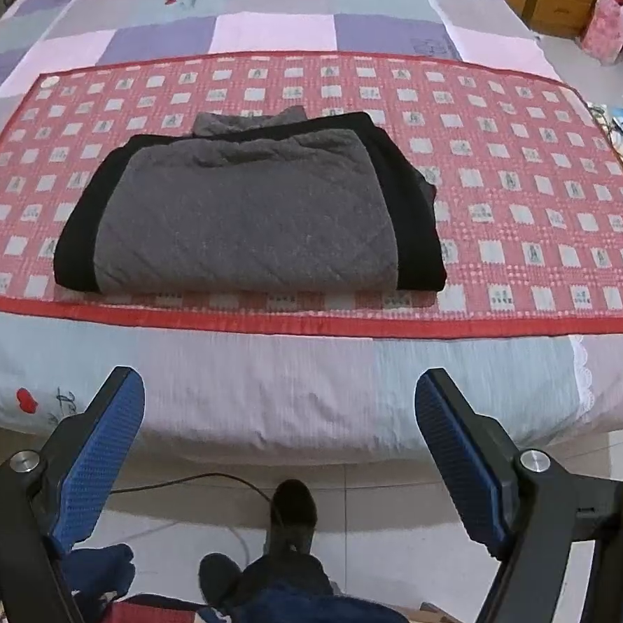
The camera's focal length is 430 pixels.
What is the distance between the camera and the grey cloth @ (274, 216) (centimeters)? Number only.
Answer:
59.8
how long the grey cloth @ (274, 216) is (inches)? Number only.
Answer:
16.3
